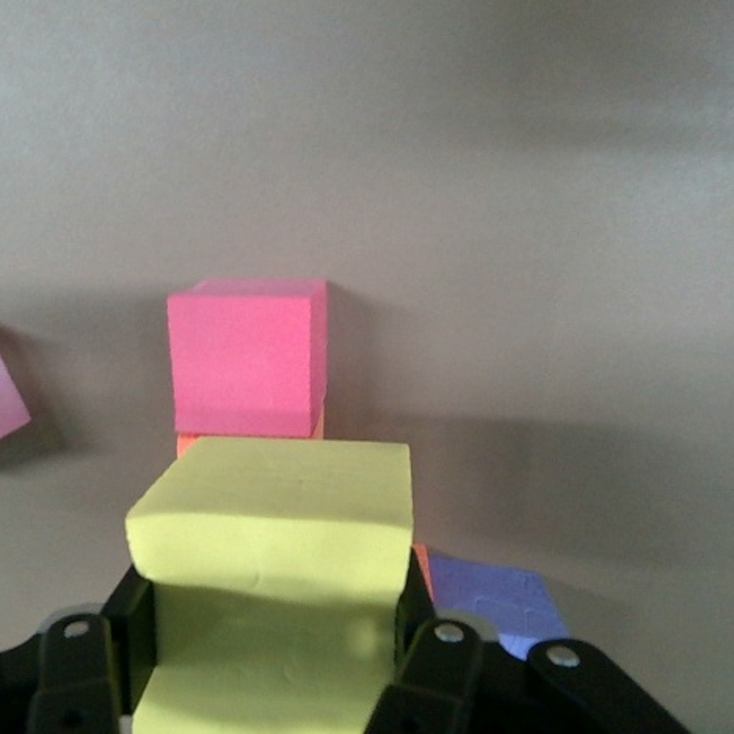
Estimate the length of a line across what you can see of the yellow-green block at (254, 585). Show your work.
Actual size ≈ 5.6 cm
Endpoints: (156, 585), (402, 585)
Size in pixels = 402 − 156 = 246 px
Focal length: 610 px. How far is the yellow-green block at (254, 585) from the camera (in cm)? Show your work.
Distance = focal length × actual size / size in pixels = 610 × 5.6 / 246 = 13.9 cm
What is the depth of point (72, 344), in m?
0.32
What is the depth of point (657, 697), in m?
0.34
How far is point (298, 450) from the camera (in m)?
0.18
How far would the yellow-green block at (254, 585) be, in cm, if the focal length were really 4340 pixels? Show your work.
Distance = focal length × actual size / size in pixels = 4340 × 5.6 / 246 = 98.8 cm
